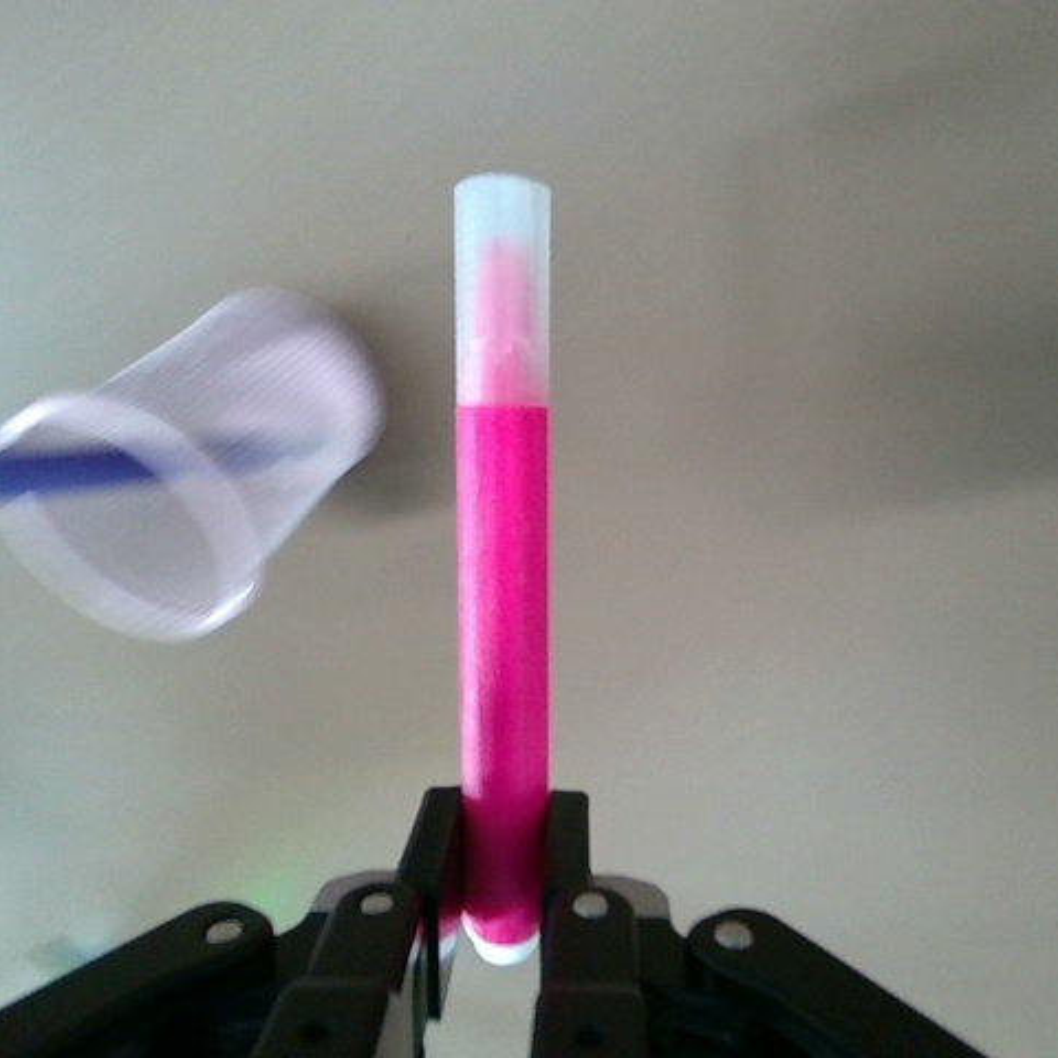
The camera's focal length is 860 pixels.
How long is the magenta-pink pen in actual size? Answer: 5.2 inches
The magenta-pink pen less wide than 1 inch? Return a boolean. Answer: true
